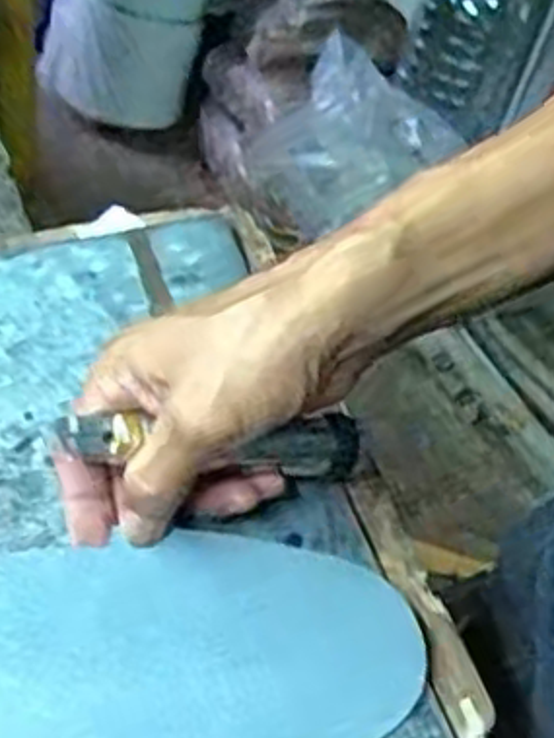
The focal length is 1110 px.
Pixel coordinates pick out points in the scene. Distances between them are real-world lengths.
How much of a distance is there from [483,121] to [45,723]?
5.036 ft

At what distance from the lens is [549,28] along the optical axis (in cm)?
171.0

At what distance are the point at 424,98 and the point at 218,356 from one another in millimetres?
1470

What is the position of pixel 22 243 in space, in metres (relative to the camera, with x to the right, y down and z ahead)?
(-0.129, -0.064, 0.558)

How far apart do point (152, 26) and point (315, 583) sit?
2218mm

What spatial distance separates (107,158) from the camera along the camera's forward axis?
85.78 inches

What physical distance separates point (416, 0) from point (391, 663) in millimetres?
1570

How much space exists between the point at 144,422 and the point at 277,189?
1.411 m

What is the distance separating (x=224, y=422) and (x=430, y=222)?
103 millimetres

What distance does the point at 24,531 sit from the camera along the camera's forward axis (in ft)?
1.458

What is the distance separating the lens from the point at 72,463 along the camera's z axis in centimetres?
41.9

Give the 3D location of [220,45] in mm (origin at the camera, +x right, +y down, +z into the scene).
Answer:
(-107, -614, 2071)

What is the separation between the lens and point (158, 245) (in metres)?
0.560

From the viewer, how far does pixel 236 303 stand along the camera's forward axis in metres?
0.398

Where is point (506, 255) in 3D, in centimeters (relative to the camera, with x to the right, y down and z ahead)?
(8.4, -4.2, 40.4)

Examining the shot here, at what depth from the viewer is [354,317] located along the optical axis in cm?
39.6

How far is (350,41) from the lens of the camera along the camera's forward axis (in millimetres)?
1908

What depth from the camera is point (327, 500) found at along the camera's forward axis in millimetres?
452
